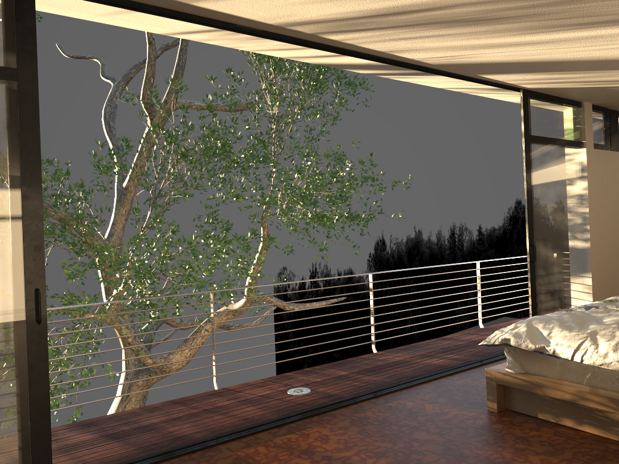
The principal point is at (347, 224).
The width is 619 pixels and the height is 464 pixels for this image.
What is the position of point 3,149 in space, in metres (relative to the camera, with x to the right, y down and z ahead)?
(-1.60, -0.35, 2.49)

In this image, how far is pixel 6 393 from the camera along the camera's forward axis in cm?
248

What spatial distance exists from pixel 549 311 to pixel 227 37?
387cm

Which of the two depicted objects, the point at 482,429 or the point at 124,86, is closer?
the point at 482,429

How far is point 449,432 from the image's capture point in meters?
3.14

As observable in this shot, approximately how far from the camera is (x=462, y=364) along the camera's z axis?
15.2 ft

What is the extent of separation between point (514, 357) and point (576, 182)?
290 cm

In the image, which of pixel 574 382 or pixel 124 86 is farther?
pixel 124 86

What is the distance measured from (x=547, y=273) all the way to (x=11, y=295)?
4493 mm

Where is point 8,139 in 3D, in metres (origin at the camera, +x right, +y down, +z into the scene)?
(-1.59, -0.40, 2.51)

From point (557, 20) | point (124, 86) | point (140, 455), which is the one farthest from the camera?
point (124, 86)

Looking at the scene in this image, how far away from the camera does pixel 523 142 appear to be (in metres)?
5.08

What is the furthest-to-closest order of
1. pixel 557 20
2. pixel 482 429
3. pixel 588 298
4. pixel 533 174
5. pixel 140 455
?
pixel 588 298 → pixel 533 174 → pixel 482 429 → pixel 140 455 → pixel 557 20

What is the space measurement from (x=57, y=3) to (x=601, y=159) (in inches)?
210

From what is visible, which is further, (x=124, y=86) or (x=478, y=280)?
(x=124, y=86)

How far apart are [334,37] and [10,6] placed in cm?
177

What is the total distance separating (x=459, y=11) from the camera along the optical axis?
106 inches

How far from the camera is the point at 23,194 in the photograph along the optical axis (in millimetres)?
2535

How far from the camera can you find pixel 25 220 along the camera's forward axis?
8.32ft

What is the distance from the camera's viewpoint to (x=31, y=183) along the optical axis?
2554 millimetres

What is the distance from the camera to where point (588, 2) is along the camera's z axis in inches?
96.1

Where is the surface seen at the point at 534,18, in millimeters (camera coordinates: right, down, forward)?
(965, -1055, 2742)

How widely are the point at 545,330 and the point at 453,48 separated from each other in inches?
75.2
